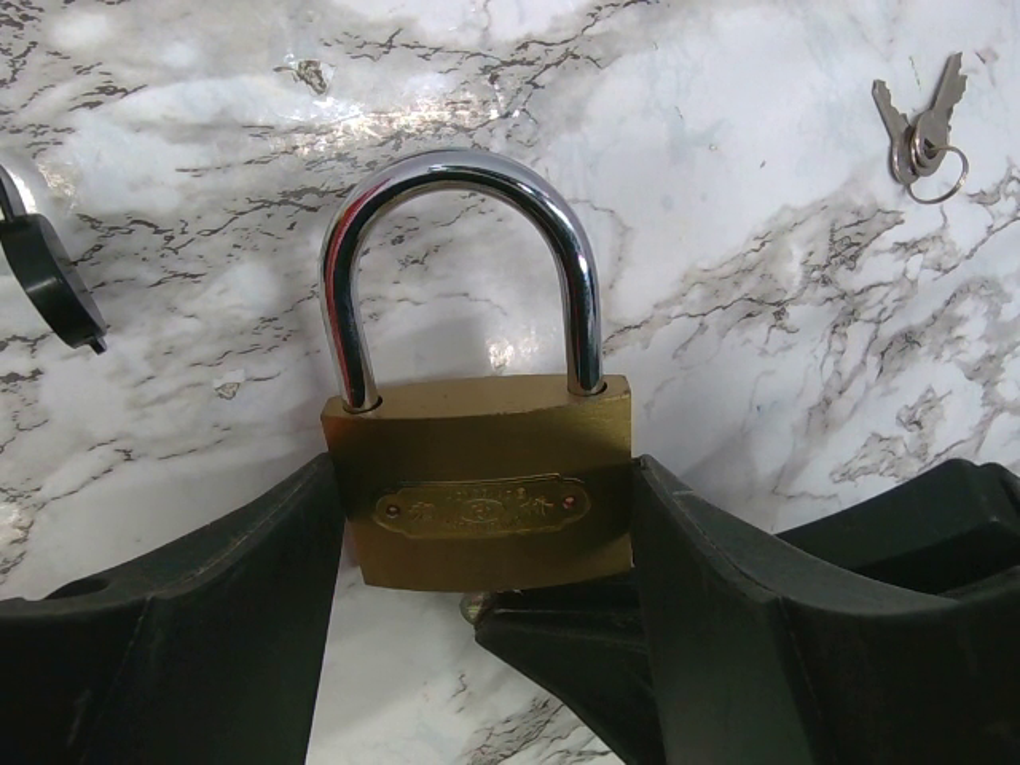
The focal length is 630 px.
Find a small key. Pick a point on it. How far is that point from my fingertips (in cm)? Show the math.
Where the fingertips would meet: at (487, 469), depth ≈ 14.9 cm
Small key: at (894, 120), depth ≈ 21.3 cm
Forward = object depth - fingertip depth = 21.3 - 14.9 = 6.4 cm
Right of the fingertips ≈ 13.7 cm
Down from the fingertips ≈ -11.2 cm
Straight-line distance = √(forward² + right² + down²) = √(6.4² + 13.7² + (-11.2)²) = 18.8 cm
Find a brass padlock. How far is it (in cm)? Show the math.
Pixel: (483, 485)
Edges: (339, 372), (599, 368)
Apparent size = √((599 - 339)² + (372 - 368)²) = 260 px
Physical size ≈ 5.3 cm
Distance from the camera = focal length × physical size / apparent size = 630 × 5.3 / 260 = 12.8 cm
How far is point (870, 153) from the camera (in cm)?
21.2
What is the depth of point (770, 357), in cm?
21.2
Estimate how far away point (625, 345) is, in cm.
18.4
